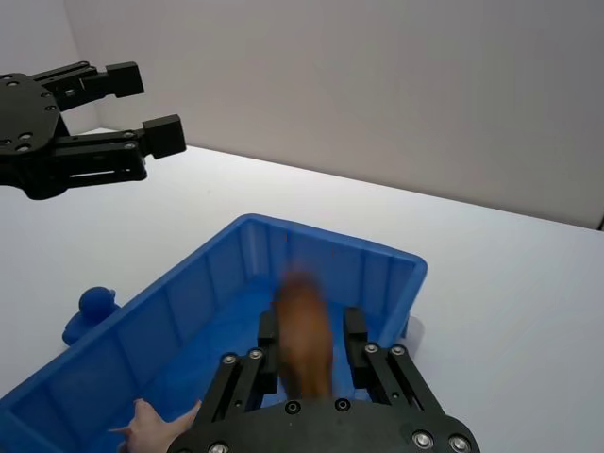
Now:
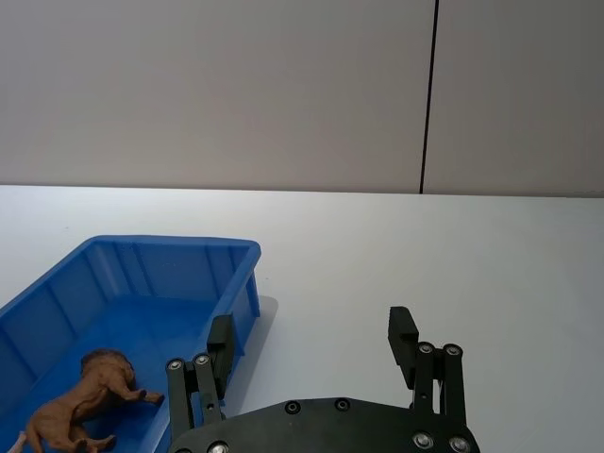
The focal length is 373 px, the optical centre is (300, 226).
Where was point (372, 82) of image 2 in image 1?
[578, 89]
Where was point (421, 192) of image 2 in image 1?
[600, 228]
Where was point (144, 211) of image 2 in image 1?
[281, 189]
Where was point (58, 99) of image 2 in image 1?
[221, 64]
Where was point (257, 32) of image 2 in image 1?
[447, 16]
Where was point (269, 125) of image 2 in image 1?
[431, 121]
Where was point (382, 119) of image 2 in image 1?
[577, 135]
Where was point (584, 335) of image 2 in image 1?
out of view
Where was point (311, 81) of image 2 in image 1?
[497, 79]
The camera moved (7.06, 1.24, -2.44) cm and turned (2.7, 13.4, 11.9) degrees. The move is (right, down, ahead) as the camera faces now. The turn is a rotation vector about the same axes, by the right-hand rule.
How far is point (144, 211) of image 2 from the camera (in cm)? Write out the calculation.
Match in image 1: (281, 189)
Lens distortion: small
With the camera's turn undone = (281, 189) rotated by (-2.7, -13.4, -11.9) degrees = (186, 220)
Shift in x = 186 − 144 = 42 px
Pixels from centre = 186 − 300 = -114 px
Depth = (focal length × move right − pixels from centre × move ahead) ÷ shift = (373 × 7.06 − (-114) × (-2.44)) ÷ 42 = (2633.38 − 278.16) ÷ 42 = 2355.22 ÷ 42 = 56.1 cm
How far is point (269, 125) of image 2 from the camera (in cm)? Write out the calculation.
Match in image 1: (431, 121)
Lens distortion: small
With the camera's turn undone = (431, 121) rotated by (-2.7, -13.4, -11.9) degrees = (318, 129)
Shift in x = 318 − 269 = 49 px
Pixels from centre = 318 − 300 = 18 px
Depth = (focal length × move right − pixels from centre × move ahead) ÷ shift = (373 × 7.06 − 18 × (-2.44)) ÷ 49 = (2633.38 − (-43.92)) ÷ 49 = 2677.3 ÷ 49 = 54.6 cm
